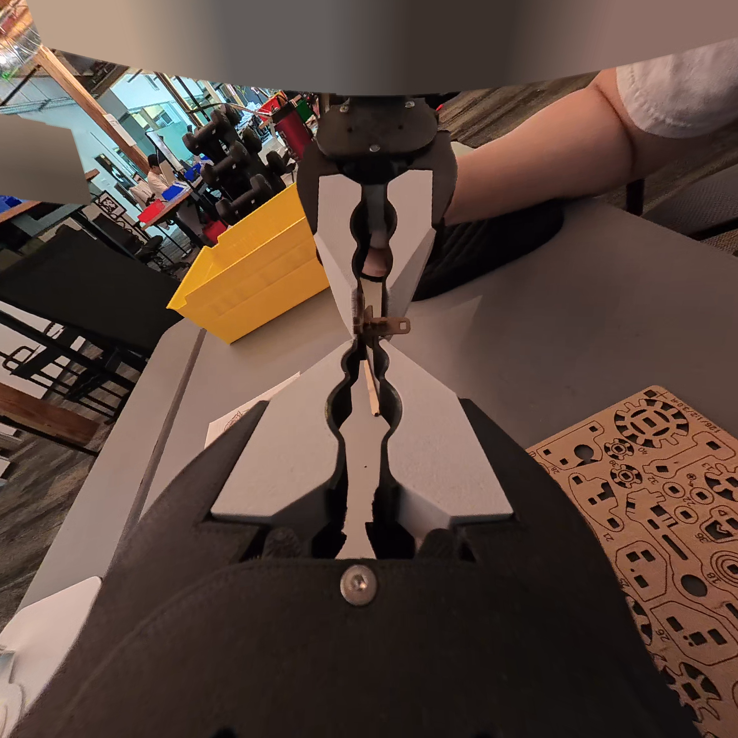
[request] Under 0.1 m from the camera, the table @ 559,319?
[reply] No
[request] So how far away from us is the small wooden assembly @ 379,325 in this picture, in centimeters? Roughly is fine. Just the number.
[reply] 14
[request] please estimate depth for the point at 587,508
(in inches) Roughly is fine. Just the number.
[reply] 6
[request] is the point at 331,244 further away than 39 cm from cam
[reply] No
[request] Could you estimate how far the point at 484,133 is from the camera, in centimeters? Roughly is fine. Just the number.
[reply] 224
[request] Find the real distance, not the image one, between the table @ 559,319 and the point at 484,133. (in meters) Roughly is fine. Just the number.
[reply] 2.69
